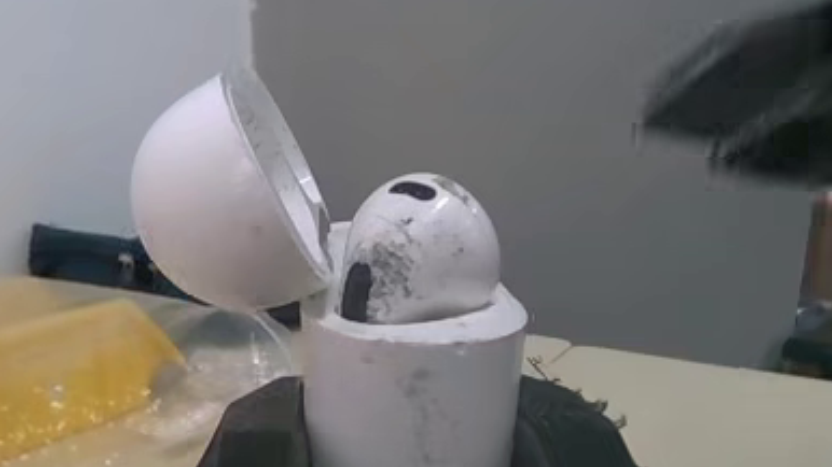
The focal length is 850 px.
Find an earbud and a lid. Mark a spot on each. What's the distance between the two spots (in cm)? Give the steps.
Earbud: pixel (423, 263), depth ~ 7.3 cm
Lid: pixel (231, 220), depth ~ 7.6 cm
Difference in the image plane ~ 1.7 cm
Depth difference = 7.6 - 7.3 = 0.3 cm
Total distance = sqrt(difference in the image plane**2 + depth difference**2) = sqrt(1.7**2 + 0.3**2) = 1.7 cm
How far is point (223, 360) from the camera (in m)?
0.563
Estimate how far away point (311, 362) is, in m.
0.079
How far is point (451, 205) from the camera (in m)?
0.075
